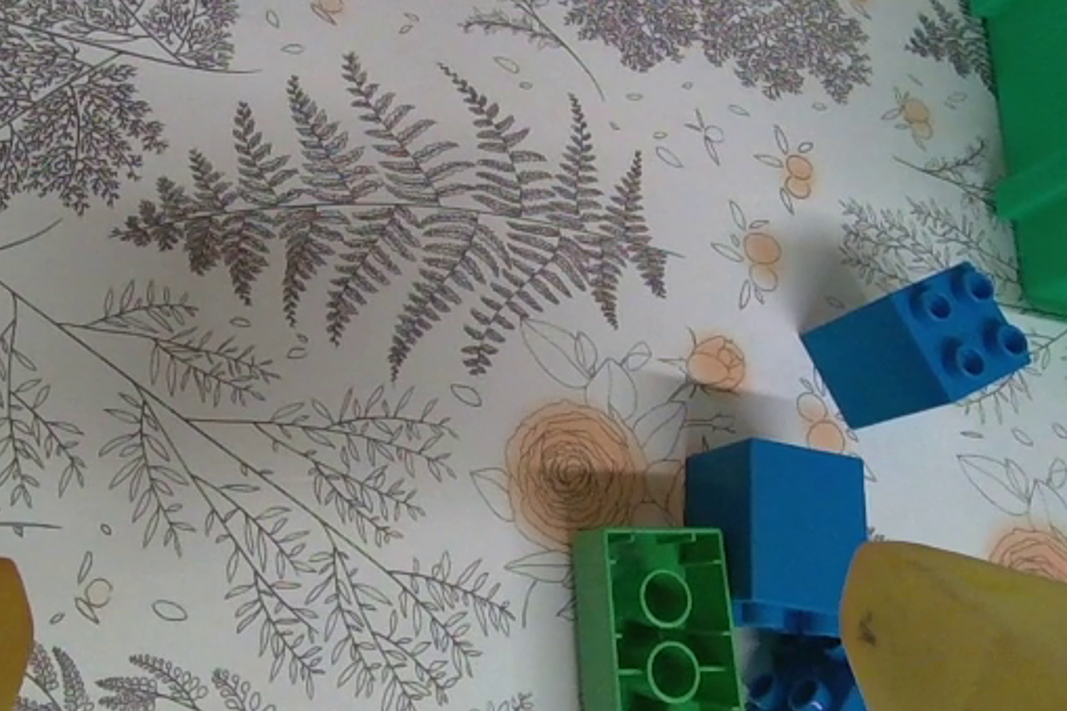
> What's the actual width across the blue lego @ [925, 345] in m? Leave out the unit.
0.031
> How far into the scene is the blue brick @ [803, 705], counting from the camera in m? Leave out the unit.
0.187
